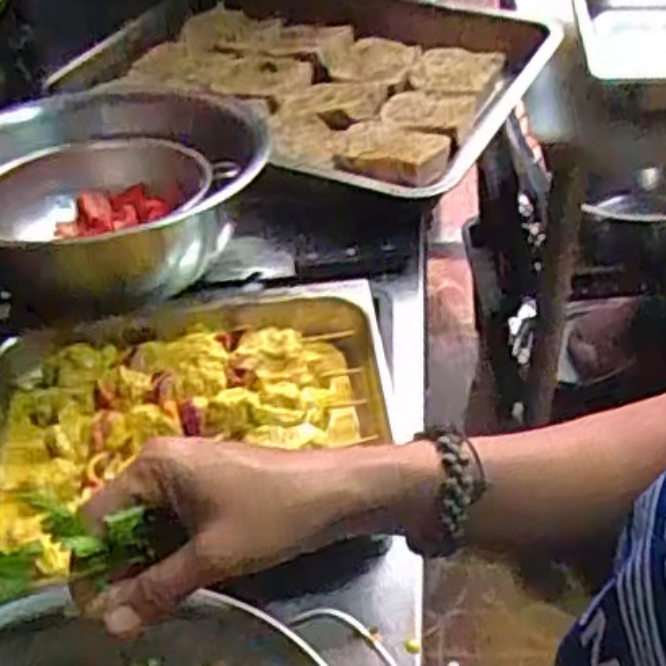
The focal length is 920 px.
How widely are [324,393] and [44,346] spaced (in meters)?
0.204

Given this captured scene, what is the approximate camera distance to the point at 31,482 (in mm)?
591

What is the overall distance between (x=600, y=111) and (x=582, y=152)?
0.132 ft

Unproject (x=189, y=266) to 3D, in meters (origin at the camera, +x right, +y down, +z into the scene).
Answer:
(-0.110, -0.051, 0.719)

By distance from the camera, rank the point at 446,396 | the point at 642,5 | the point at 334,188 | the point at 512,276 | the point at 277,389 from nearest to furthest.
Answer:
the point at 277,389 < the point at 334,188 < the point at 642,5 < the point at 512,276 < the point at 446,396

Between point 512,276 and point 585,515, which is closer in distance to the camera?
point 585,515

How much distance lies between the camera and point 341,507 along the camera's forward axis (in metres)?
0.374

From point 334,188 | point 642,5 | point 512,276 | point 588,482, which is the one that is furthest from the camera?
point 512,276

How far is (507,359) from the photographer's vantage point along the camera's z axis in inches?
61.69

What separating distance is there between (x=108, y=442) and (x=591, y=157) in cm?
55.2

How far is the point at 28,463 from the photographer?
604 mm

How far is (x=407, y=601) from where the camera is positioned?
54.0 centimetres

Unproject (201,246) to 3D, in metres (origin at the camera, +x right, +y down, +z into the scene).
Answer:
(-0.102, -0.066, 0.719)

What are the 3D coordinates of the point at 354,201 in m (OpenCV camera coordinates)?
(0.018, -0.108, 0.767)

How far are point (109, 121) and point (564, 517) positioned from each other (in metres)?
0.572

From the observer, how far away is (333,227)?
0.766 metres

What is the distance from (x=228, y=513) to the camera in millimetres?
363

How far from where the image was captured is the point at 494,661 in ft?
1.996

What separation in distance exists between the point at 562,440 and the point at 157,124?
545mm

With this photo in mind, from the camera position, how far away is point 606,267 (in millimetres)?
1285

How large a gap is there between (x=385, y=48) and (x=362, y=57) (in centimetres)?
2.6
